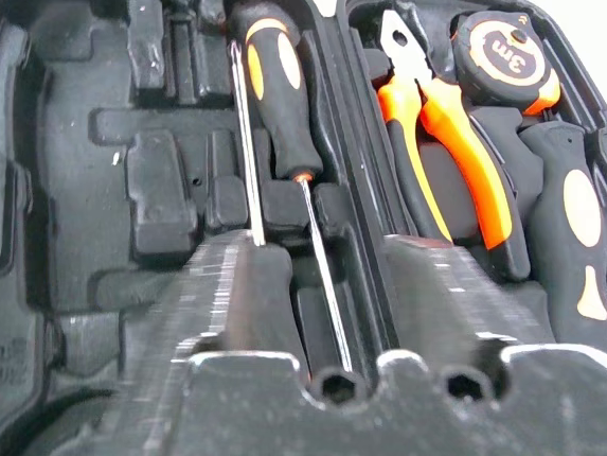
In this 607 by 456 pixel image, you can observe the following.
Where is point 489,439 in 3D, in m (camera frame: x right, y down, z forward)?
(0.023, 0.026, 0.051)

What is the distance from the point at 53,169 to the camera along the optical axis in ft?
0.52

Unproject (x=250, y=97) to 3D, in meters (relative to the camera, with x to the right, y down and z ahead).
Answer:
(-0.023, -0.057, 0.184)

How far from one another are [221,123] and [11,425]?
0.13m

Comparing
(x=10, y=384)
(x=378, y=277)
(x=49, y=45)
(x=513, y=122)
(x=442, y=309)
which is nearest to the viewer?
(x=442, y=309)

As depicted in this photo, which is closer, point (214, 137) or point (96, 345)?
point (96, 345)

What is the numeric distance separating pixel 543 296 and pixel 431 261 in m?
0.12

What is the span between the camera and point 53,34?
0.590ft

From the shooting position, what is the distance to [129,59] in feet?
0.57

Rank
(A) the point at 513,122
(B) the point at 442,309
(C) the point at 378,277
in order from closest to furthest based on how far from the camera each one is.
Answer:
(B) the point at 442,309 → (C) the point at 378,277 → (A) the point at 513,122

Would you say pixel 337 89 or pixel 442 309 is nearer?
pixel 442 309

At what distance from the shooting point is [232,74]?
0.19m

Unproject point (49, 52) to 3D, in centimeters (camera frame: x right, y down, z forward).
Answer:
(-10.8, -7.5, 17.6)

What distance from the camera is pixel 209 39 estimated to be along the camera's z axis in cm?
19.3

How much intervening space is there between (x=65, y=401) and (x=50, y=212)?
0.224 feet

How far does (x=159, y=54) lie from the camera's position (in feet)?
0.58

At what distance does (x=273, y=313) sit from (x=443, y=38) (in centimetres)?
17.9

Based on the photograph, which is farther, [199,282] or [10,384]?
[10,384]

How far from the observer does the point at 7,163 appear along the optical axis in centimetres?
13.8

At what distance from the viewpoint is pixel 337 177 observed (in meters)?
0.17

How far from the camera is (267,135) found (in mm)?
176

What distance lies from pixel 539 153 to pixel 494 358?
0.17 metres

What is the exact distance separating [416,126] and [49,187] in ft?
0.52
